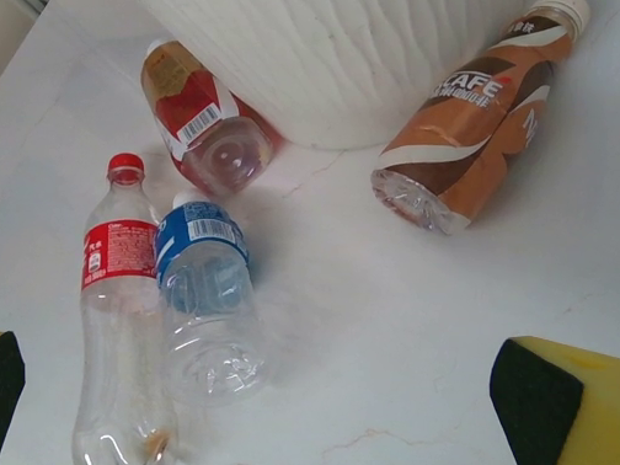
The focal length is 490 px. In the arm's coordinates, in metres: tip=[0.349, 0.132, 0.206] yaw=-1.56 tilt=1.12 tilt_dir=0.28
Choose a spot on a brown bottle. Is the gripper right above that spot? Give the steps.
Brown bottle: at (444, 165)
Spot straight below the gripper: (444, 443)
Error right in the picture ~ 0.034 m
Error up in the picture ~ 0.118 m
Picture right, in the arm's axes = (cos(yaw), sin(yaw)) = (cos(-1.56), sin(-1.56)) = (0.011, -1.000)
Picture up, in the arm's axes = (-sin(yaw), cos(yaw)) = (1.000, 0.011)
Move = error right * picture right + error up * picture up = 0.034 * (0.011, -1.000) + 0.118 * (1.000, 0.011) = (0.118, -0.033) m
New position = tip + move = (0.349, 0.132) + (0.118, -0.033) = (0.467, 0.099) m
Length of the move = sqrt(0.118**2 + (-0.033)**2) = 0.123 m
Lined up (within 0.02 m)? 0.123 >= 0.02, so no
